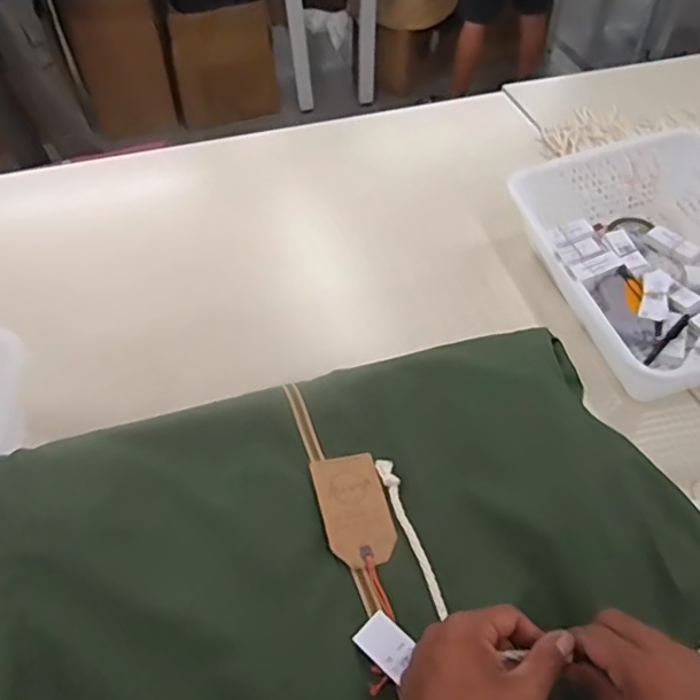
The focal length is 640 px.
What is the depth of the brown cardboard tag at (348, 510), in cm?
55.8
